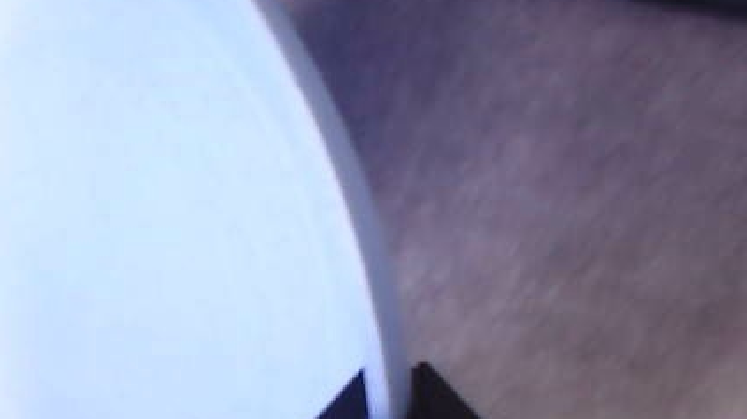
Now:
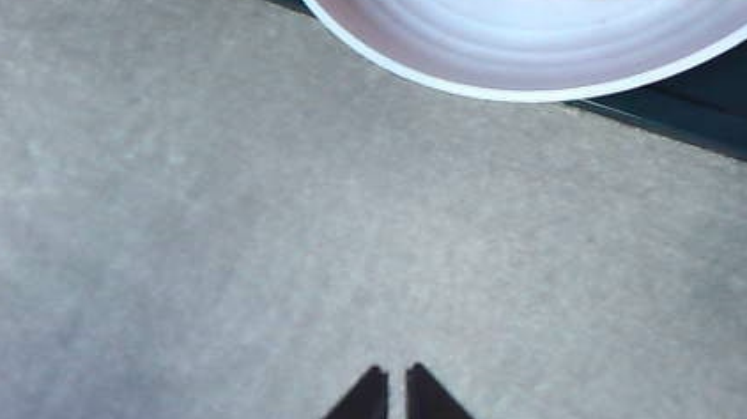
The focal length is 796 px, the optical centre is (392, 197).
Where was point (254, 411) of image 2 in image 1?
hidden
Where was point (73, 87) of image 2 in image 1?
hidden
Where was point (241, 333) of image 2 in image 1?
hidden
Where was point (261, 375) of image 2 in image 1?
hidden
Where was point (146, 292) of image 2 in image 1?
hidden
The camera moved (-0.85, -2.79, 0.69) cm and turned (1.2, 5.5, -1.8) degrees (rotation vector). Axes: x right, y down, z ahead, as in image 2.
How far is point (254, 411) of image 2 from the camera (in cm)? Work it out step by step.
Same point in image 1: hidden, so can't triangulate
Depth ≈ 27.0 cm
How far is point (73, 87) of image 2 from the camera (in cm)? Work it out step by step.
Same point in image 1: hidden, so can't triangulate
Depth ≈ 31.6 cm
